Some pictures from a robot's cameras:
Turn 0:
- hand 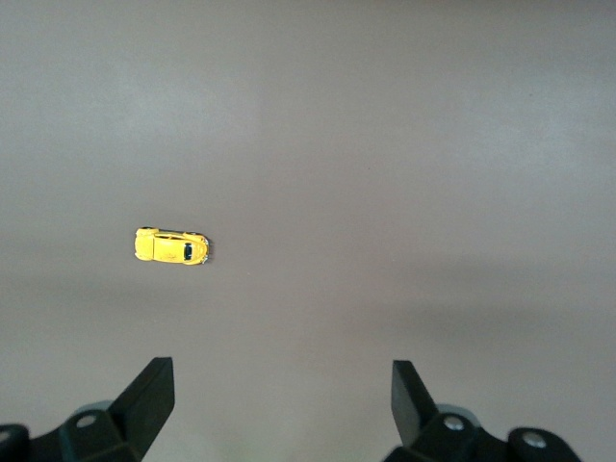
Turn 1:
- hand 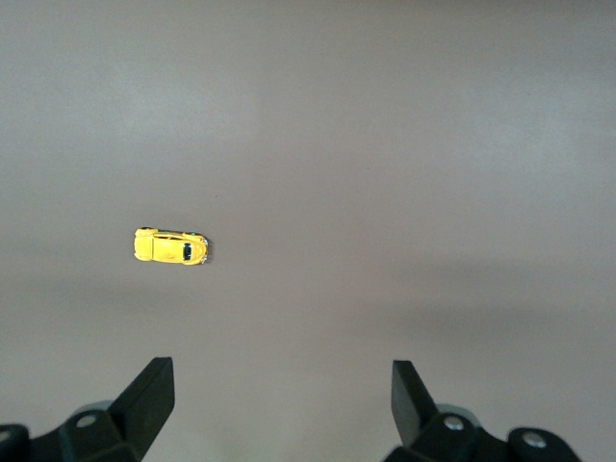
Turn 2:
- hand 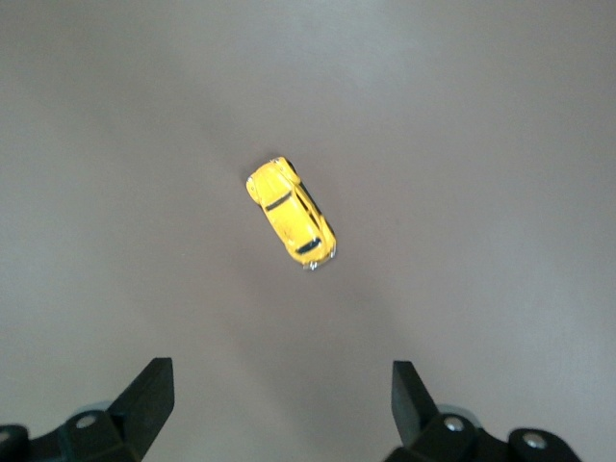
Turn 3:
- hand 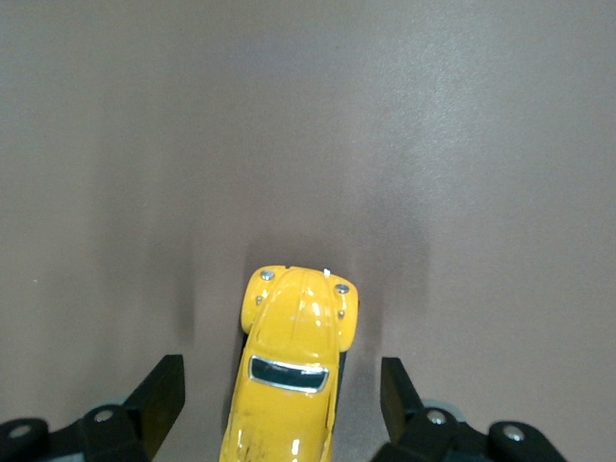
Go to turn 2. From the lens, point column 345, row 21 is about 324 mm away.
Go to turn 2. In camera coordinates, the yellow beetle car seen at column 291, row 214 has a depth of 333 mm.
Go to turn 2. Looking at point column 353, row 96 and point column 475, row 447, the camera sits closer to point column 475, row 447.
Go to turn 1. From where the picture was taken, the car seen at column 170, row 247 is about 526 mm away.
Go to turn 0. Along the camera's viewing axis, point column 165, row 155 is 536 mm out.
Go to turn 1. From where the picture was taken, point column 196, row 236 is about 542 mm away.
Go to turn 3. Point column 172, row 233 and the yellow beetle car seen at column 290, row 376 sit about 80 mm from each other.
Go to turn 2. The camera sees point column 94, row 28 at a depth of 347 mm.
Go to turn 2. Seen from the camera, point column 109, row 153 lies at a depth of 371 mm.
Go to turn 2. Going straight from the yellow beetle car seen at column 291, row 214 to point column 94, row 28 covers 256 mm.
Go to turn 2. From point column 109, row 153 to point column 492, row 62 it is 369 mm.
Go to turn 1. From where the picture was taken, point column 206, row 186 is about 542 mm away.
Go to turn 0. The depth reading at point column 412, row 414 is 119 mm.
